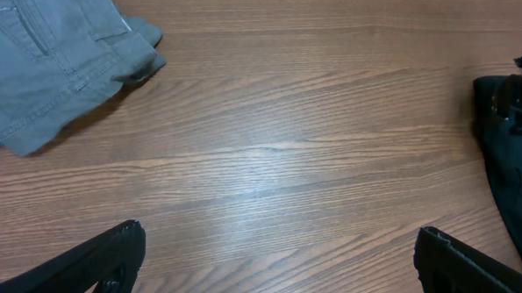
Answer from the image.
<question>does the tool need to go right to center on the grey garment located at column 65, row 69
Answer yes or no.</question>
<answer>no</answer>
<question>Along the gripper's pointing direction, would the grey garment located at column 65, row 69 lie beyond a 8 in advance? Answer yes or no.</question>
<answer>yes</answer>
